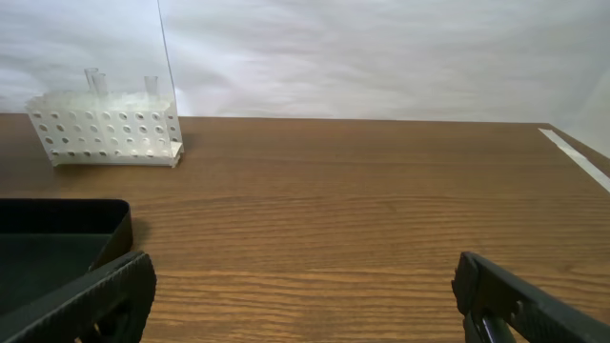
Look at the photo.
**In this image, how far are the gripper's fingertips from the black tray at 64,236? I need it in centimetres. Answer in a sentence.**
The separation between the fingertips and the black tray at 64,236 measures 34.8 cm.

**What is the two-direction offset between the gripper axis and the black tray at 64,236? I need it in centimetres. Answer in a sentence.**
The sideways and vertical offset from the gripper's axis to the black tray at 64,236 is 26.0 cm left and 14.3 cm down.

